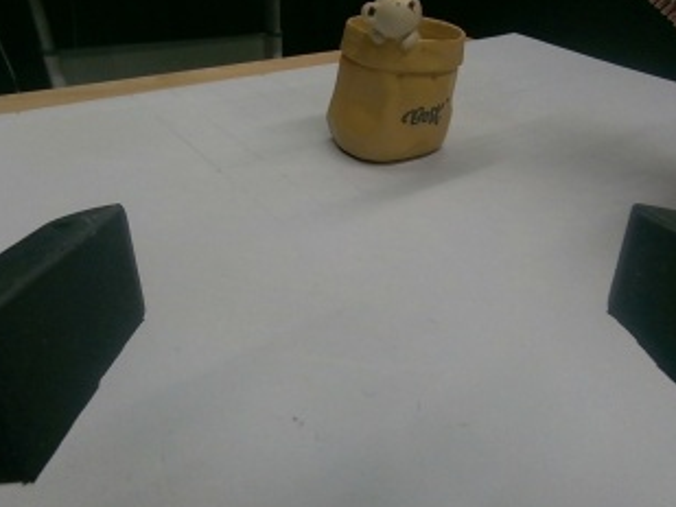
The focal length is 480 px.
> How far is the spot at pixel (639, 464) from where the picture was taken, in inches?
6.1 inches
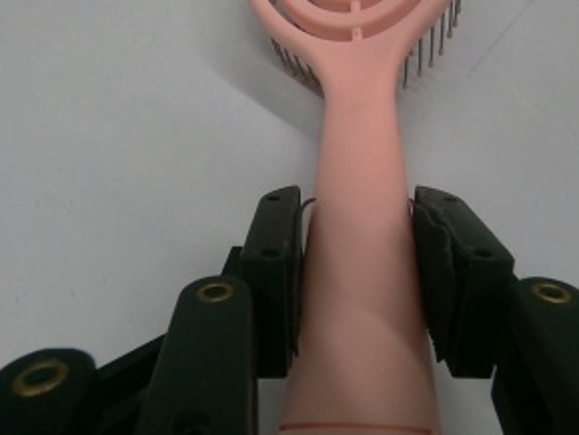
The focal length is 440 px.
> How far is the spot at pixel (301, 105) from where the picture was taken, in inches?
5.8 inches
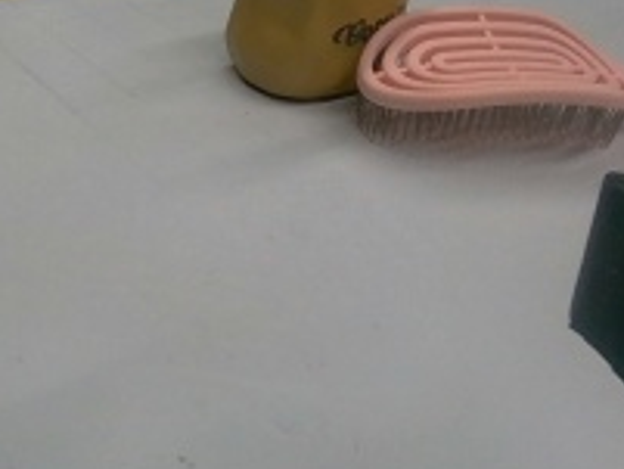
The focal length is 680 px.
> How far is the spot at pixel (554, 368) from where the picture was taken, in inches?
8.1 inches
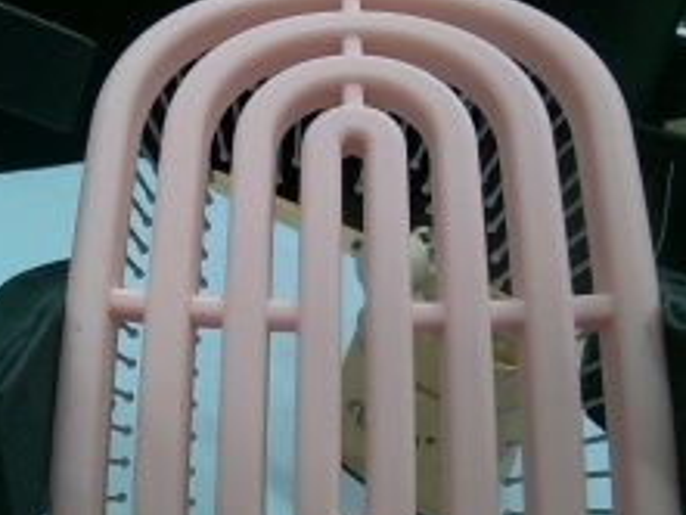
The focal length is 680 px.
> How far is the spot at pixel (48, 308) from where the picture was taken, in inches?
2.8 inches
